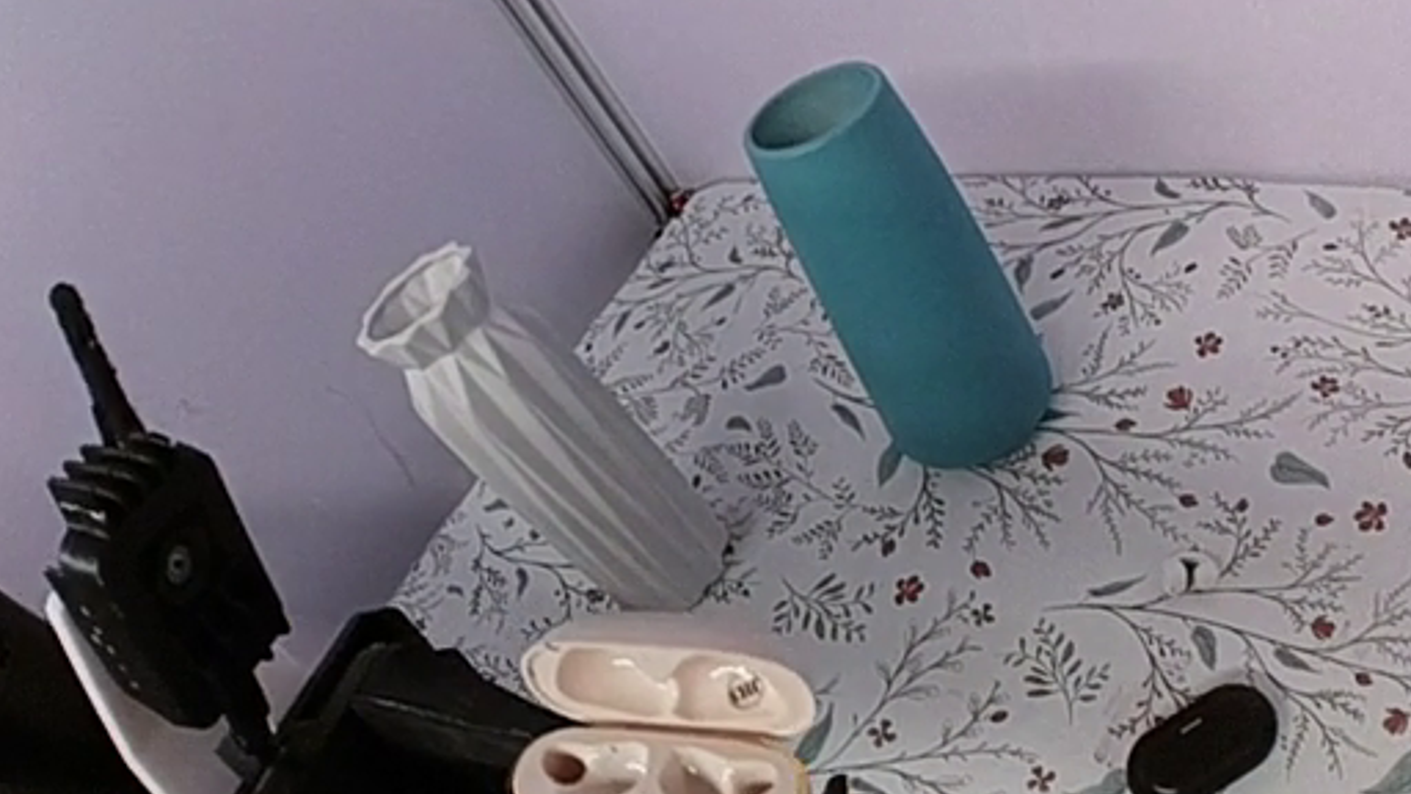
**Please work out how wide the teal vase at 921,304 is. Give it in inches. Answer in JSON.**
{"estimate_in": 3.2}

